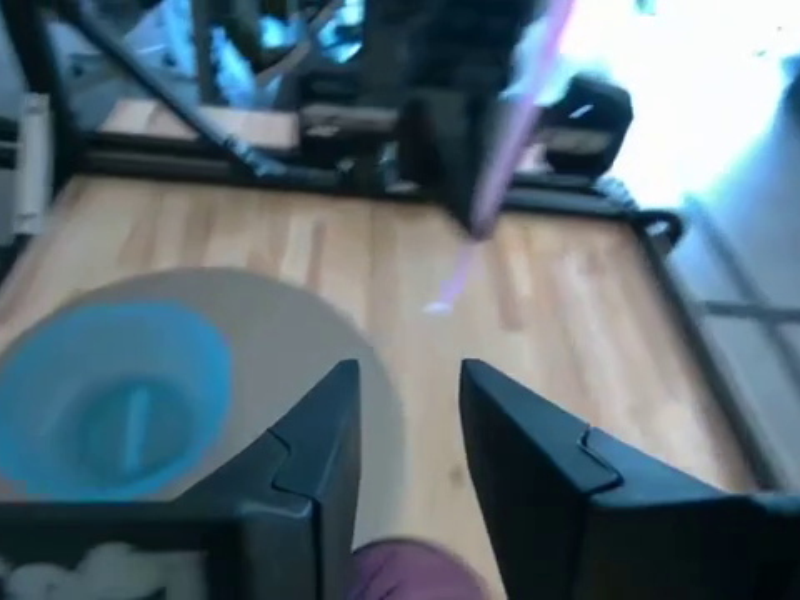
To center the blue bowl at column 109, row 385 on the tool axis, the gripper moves 24 centimeters left and 18 centimeters down.
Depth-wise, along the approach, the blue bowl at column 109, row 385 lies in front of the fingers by 32 centimeters.
